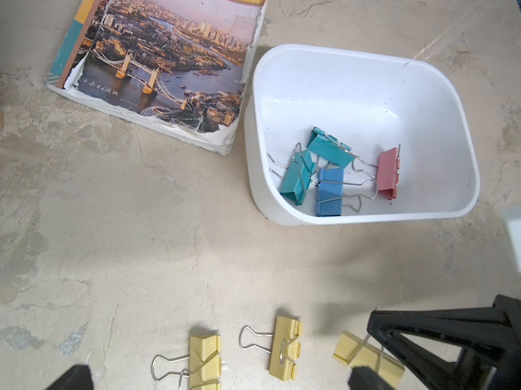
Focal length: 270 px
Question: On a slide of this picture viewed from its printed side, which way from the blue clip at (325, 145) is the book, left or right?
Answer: Left

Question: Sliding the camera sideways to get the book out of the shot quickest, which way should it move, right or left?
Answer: Right

